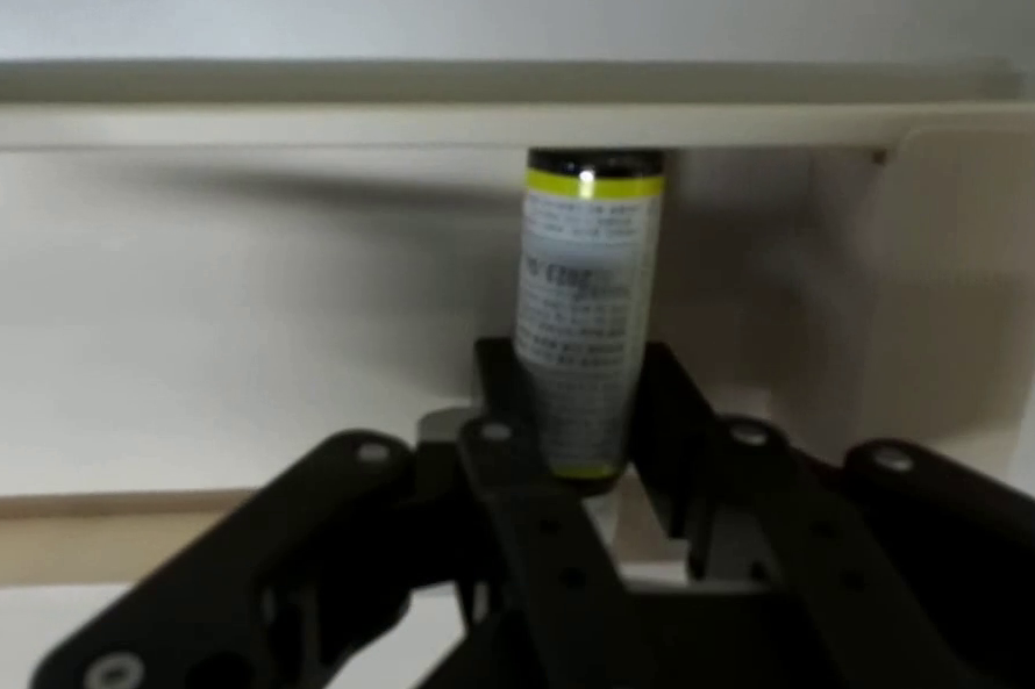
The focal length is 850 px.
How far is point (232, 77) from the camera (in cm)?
15.7
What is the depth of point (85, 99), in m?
0.156
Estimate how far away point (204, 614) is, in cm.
8.8
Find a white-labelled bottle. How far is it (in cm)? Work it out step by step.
Position in the image: (587, 280)
Endpoints: (517, 306), (648, 318)
Size in pixels = √((648 - 517)² + (318 - 306)²) = 132 px
True size ≈ 2.3 cm
Distance = focal length × true size / size in pixels = 850 × 2.3 / 132 = 14.8 cm
